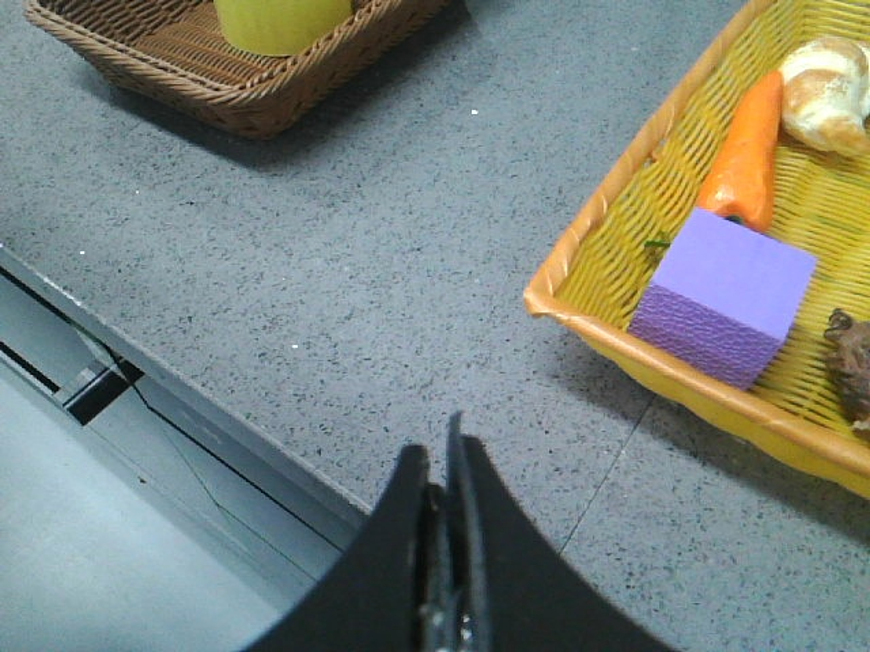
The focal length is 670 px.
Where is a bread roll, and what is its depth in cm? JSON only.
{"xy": [825, 94], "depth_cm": 41.6}
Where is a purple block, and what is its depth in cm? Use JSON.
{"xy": [726, 291], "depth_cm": 29.7}
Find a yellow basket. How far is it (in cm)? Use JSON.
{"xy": [590, 284], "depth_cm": 33.2}
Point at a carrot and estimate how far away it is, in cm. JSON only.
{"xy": [738, 184], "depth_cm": 37.8}
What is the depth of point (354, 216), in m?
0.439
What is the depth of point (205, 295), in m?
0.400
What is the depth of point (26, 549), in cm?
115.2
